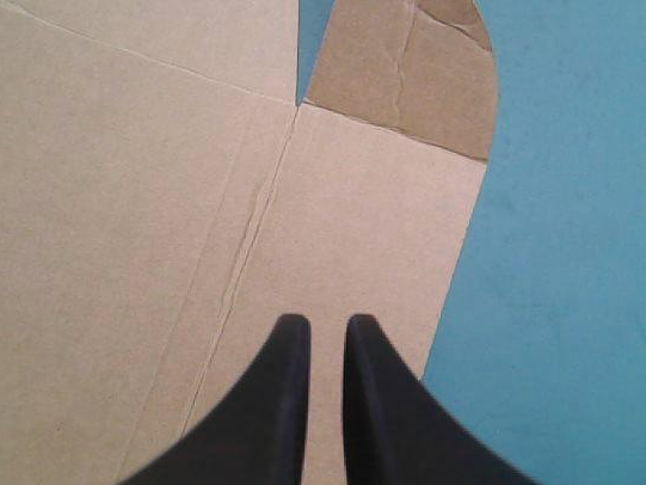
the surface at <604, 376> range from camera - 287 mm
camera range to the end panel at <357, 218> - 294 mm
the surface at <143, 344> distance to camera - 292 mm
